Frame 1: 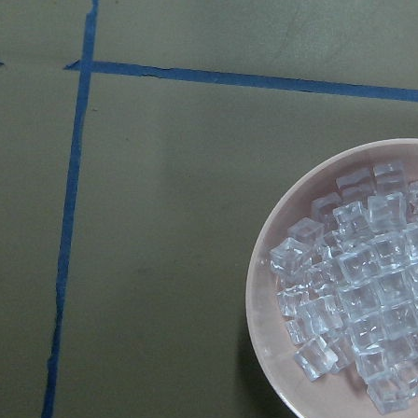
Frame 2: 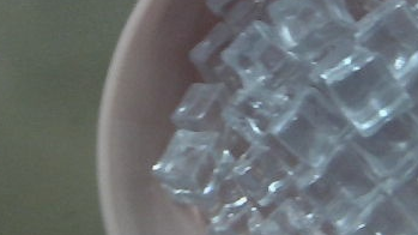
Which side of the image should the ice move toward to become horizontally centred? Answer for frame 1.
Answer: left
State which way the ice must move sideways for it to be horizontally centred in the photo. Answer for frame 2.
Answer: left
